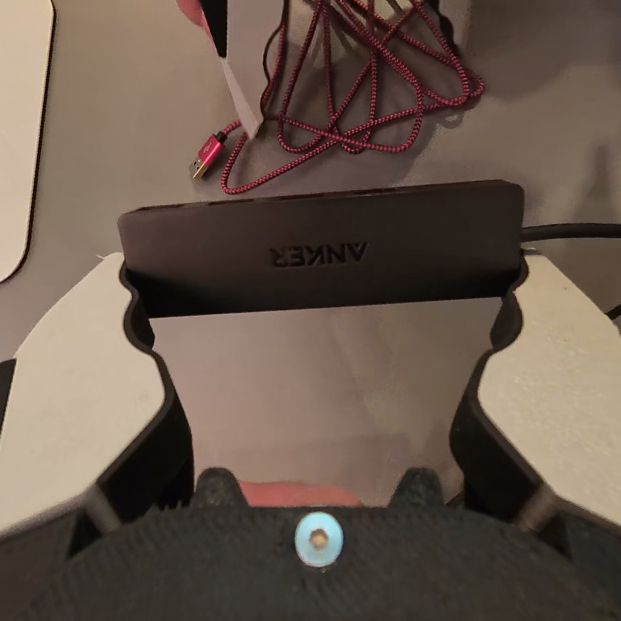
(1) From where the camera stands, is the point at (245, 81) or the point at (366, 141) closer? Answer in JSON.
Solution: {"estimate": "point at (245, 81)"}
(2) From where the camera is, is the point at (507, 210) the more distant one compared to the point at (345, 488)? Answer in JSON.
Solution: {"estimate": false}
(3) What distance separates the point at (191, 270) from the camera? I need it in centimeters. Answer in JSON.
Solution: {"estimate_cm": 10.7}
